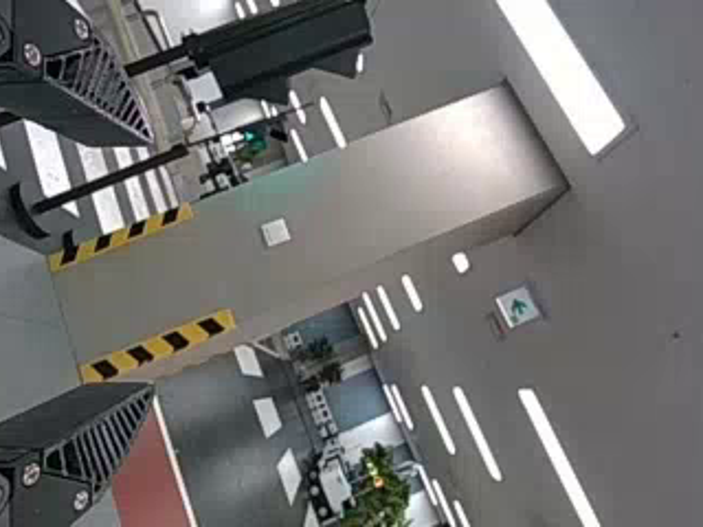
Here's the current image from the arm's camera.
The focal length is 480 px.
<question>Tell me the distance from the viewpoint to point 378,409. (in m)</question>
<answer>I'd estimate 11.468 metres.</answer>
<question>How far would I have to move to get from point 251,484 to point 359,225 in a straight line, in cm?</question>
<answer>Best guess: 350.1 centimetres.</answer>
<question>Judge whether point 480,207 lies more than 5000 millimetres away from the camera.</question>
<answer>No</answer>
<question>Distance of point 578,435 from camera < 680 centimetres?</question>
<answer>Yes</answer>
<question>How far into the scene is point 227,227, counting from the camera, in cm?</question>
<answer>It's about 248.9 centimetres away.</answer>
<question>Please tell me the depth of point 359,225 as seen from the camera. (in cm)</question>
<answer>Around 250.6 centimetres.</answer>
